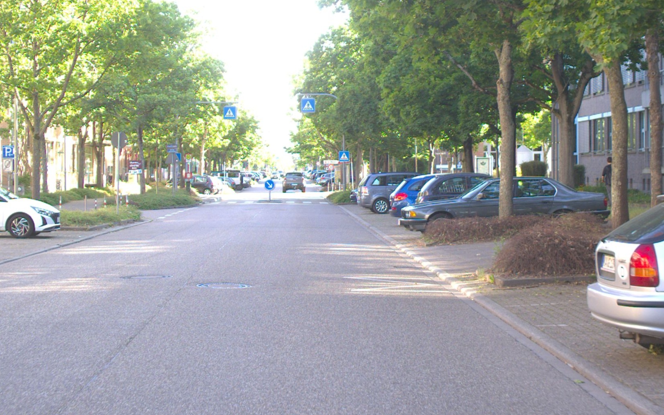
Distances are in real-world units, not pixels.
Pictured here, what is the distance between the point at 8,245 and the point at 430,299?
15671 mm

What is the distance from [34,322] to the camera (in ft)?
48.3

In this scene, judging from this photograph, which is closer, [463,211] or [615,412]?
[615,412]

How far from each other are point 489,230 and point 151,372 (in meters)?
19.2

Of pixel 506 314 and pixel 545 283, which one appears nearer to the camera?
pixel 506 314

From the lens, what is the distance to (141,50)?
144 ft

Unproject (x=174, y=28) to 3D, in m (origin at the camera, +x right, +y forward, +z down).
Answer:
(-4.64, 41.06, -5.27)

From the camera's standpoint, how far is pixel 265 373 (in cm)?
1097

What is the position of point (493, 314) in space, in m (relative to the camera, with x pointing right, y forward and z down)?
(1.84, 15.94, 1.22)

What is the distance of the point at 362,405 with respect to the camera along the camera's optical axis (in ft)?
31.1

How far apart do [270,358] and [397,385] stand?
189cm

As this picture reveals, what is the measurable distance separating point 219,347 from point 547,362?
293 centimetres

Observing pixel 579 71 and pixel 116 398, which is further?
pixel 579 71

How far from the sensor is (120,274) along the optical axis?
70.1 feet

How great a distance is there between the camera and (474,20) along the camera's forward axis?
2150 centimetres

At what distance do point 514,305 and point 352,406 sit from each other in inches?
291

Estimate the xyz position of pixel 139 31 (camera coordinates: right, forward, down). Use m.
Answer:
(-5.57, 40.17, -5.05)

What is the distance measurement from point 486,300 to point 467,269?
526 cm

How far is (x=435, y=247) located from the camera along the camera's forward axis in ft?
95.0

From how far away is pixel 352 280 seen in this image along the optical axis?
2058cm

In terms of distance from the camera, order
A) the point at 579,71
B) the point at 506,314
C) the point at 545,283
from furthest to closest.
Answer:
the point at 579,71
the point at 545,283
the point at 506,314

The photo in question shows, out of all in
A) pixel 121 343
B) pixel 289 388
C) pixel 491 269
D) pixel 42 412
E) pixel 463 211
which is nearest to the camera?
pixel 42 412

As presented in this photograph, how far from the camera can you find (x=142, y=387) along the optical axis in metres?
10.2
